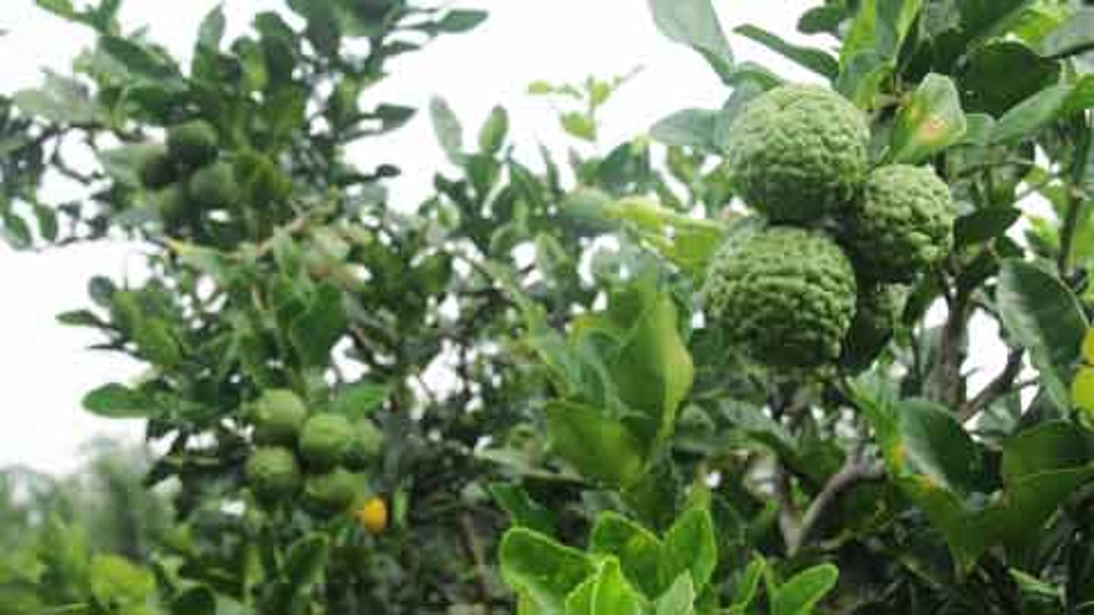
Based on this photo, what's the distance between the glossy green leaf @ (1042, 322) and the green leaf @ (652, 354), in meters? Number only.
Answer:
0.146
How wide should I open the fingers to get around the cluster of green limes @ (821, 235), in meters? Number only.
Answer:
0.081
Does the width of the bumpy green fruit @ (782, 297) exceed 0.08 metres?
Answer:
Nope
